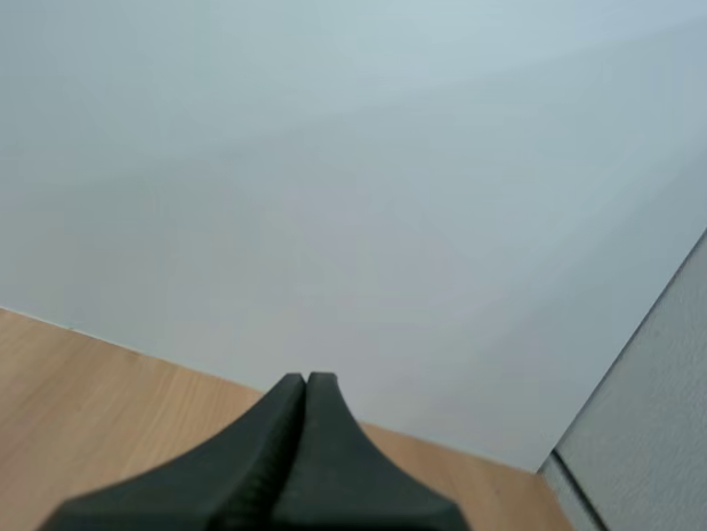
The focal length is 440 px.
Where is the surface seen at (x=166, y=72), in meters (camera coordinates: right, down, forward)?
(-0.166, -0.172, 0.394)

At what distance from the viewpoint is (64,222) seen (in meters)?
0.438

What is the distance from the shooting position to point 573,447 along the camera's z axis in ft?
1.868

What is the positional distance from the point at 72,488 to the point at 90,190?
26.3 cm

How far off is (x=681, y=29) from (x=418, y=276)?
1.135 ft

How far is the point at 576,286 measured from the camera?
50.9cm

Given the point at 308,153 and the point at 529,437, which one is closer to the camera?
the point at 308,153

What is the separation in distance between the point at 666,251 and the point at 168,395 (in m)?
0.573

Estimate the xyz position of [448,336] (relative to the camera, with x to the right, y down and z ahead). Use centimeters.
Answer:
(11.1, 8.3, 51.7)

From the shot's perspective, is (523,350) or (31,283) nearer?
(31,283)

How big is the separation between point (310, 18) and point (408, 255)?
0.798 feet

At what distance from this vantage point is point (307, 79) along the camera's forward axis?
0.404 m

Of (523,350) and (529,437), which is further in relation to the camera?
(529,437)

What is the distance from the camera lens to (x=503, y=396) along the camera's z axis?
0.554 m

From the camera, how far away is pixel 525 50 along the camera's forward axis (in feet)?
1.348

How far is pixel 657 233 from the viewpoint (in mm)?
493

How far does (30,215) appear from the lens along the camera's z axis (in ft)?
1.423
